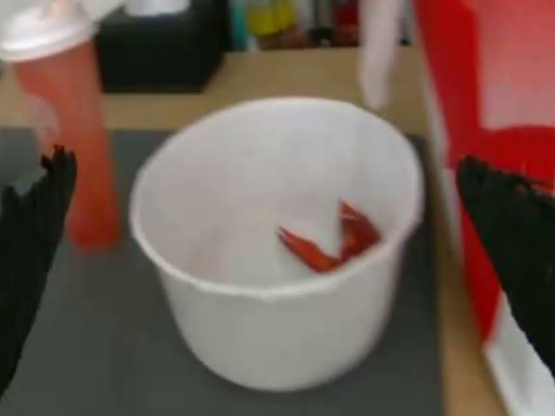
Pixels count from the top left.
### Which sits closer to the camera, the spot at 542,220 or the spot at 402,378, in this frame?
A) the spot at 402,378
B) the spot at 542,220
B

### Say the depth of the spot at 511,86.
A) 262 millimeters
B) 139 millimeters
A

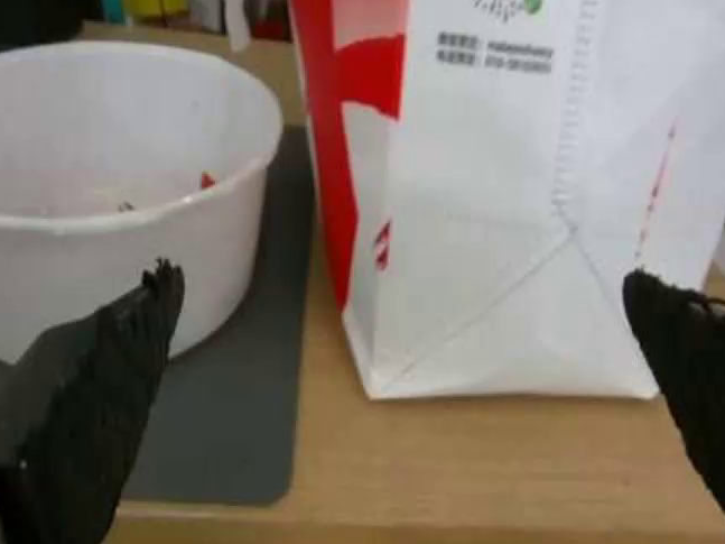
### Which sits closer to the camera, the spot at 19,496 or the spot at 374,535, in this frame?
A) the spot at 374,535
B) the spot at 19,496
B

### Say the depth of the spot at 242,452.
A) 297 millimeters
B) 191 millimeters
A

